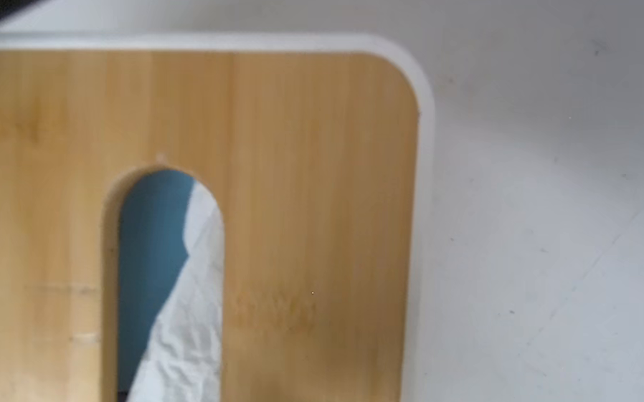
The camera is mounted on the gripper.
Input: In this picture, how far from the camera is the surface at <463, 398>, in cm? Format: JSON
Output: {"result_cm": 20.3}
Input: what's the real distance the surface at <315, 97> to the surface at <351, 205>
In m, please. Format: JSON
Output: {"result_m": 0.020}
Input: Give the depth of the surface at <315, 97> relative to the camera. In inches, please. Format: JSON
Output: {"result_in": 3.6}
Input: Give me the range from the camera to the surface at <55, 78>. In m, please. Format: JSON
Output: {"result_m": 0.094}
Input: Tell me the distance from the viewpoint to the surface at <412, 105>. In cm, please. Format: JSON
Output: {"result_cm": 8.9}
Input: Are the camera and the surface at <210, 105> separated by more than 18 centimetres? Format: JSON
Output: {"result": false}
